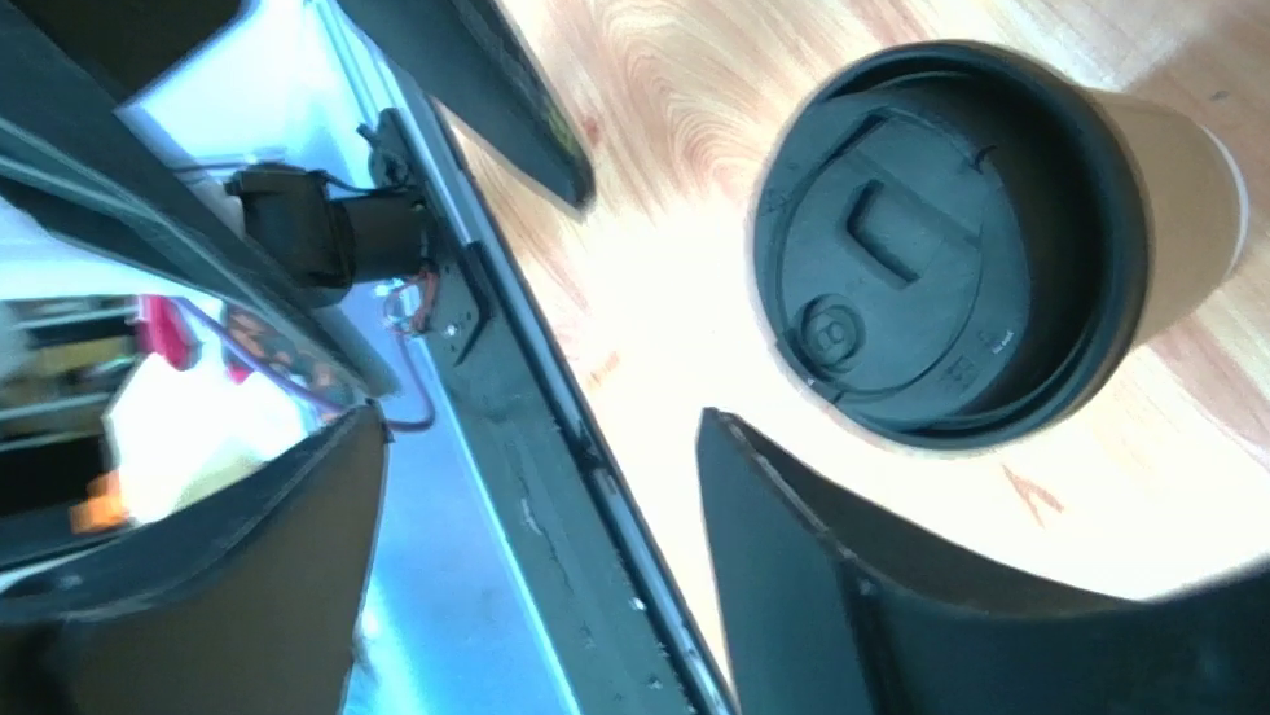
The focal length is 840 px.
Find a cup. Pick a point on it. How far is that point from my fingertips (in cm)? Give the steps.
Where the fingertips would meet: at (539, 423), depth ≈ 14.9 cm
Cup: at (1005, 209), depth ≈ 14.9 cm
Ahead = object depth - fingertip depth = 14.9 - 14.9 = 0.0 cm
Right of the fingertips ≈ 8.3 cm
Down from the fingertips ≈ -3.8 cm
Distance = √(ahead² + right² + down²) = √(0.0² + 8.3² + (-3.8)²) = 9.1 cm
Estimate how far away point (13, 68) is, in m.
0.10
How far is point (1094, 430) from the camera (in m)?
0.24
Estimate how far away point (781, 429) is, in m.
0.35
